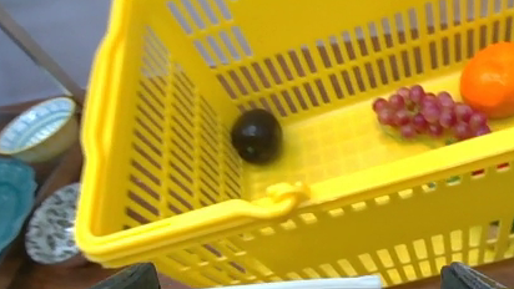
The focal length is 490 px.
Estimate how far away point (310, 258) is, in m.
0.385
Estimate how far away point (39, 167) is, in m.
0.688
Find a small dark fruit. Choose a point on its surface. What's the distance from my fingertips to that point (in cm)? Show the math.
Where the fingertips would meet: at (296, 272), depth ≈ 14.9 cm
Small dark fruit: at (256, 136), depth ≈ 57.2 cm
Forward = object depth - fingertip depth = 57.2 - 14.9 = 42.3 cm
Right of the fingertips ≈ -5.0 cm
Down from the fingertips ≈ -10.7 cm
Distance = sqrt(forward^2 + right^2 + down^2) = sqrt(42.3^2 + (-5.0)^2 + (-10.7)^2) = 43.9 cm
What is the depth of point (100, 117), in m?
0.381
